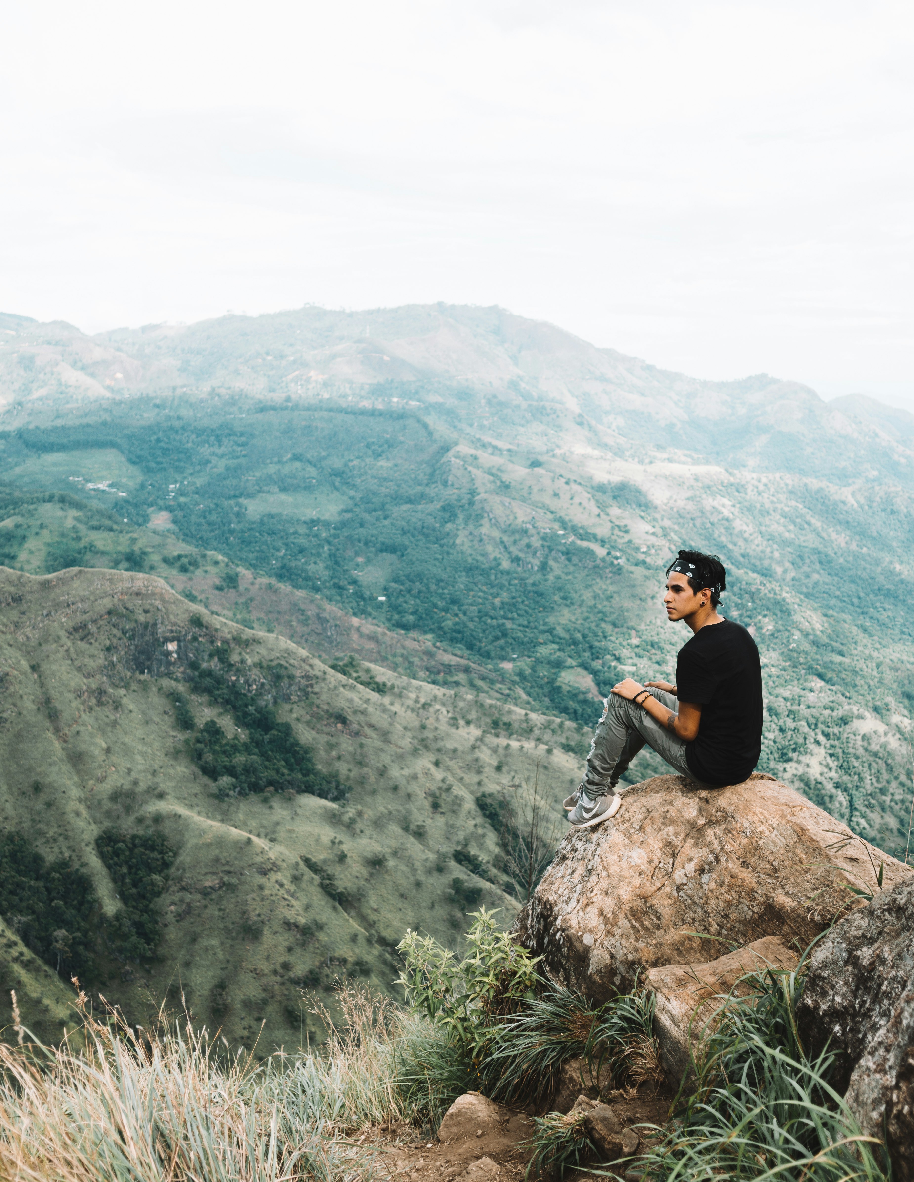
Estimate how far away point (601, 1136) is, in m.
3.78
